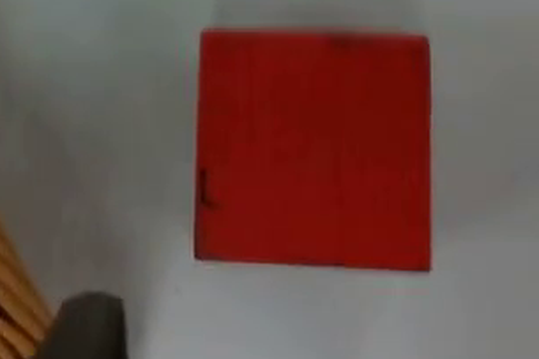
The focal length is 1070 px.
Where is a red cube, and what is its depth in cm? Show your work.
Location: (313, 119)
Endpoints: (312, 263), (318, 33)
Span in the image = √((318 − 312)² + (263 − 33)²) = 230 px
Real span ≈ 4.7 cm
Depth = focal length × real span ÷ span in the image = 1070 × 4.7 ÷ 230 = 21.9 cm
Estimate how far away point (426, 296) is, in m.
0.260
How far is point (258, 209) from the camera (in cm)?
21.7
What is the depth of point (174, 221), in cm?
26.8
